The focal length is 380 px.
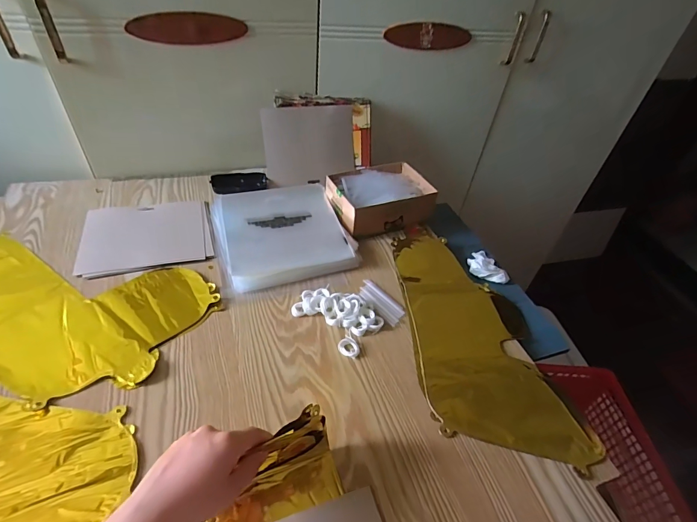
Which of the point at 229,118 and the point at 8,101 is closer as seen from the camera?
the point at 229,118

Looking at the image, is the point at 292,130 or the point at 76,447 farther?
the point at 292,130

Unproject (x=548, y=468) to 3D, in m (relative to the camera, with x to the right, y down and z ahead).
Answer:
(0.236, 0.245, 0.445)

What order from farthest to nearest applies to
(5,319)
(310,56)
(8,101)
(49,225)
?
(8,101), (310,56), (49,225), (5,319)

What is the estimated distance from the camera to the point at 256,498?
39.5 centimetres

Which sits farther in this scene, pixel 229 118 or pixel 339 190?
pixel 229 118

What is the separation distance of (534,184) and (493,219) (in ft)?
0.627

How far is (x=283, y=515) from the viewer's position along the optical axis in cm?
38.8

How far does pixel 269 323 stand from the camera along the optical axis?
0.560m

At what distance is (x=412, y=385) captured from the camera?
0.506 meters

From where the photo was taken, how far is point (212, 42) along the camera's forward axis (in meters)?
0.684

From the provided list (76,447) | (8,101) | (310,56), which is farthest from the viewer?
(8,101)

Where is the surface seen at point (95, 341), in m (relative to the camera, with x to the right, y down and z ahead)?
(-0.340, 0.108, 0.508)

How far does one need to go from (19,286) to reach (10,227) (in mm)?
159

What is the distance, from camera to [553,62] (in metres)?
1.023

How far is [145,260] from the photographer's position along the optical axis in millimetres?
637

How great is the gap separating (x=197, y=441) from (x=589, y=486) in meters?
0.433

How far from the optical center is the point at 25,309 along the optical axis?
0.540 meters

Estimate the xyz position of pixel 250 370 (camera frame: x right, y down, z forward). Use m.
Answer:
(-0.130, 0.145, 0.502)

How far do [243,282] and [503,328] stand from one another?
1.382ft

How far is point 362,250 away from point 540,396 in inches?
14.42

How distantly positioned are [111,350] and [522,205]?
1.283 meters

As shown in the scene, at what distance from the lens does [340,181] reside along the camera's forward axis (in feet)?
2.422
